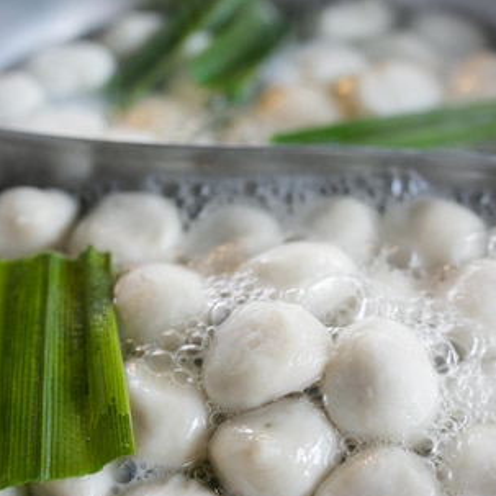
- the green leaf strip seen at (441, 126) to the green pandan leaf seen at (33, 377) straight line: 6.7 inches.
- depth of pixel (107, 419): 14.0 inches.
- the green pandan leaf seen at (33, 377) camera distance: 14.5 inches.
